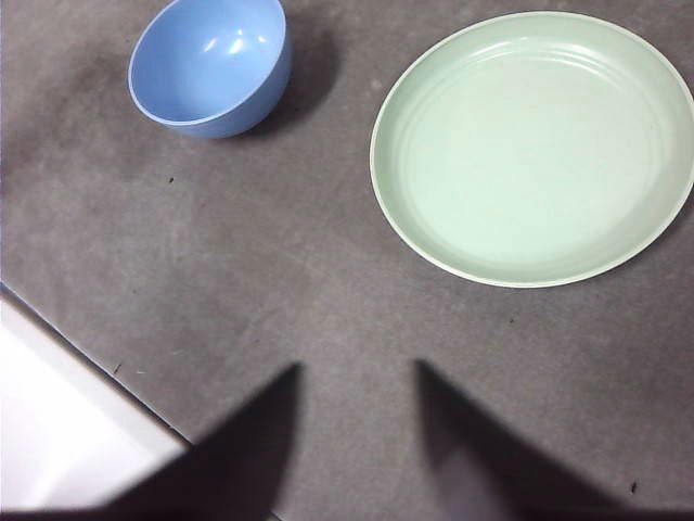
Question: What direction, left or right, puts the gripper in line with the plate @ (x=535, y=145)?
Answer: Should be right.

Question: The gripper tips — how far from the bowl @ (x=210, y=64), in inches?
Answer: 15.4 inches from the fingertips.

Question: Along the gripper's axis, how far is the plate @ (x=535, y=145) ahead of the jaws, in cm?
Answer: Roughly 23.5 centimetres ahead of the tips.

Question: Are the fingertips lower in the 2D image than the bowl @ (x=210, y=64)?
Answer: Yes.

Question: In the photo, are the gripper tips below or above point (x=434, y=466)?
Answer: The gripper tips appear above point (x=434, y=466) in the photo.

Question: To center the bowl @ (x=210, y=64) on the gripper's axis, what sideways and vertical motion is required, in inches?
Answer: It's 5.0 inches left and 3.0 inches up.

